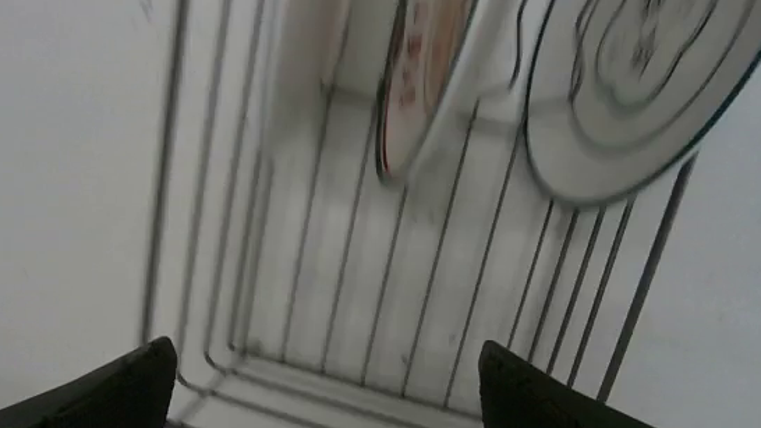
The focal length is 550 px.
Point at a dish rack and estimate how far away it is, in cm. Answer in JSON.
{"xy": [343, 297], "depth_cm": 40.3}
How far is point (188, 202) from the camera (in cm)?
41.1
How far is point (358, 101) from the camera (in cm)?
37.0
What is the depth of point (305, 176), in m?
0.388
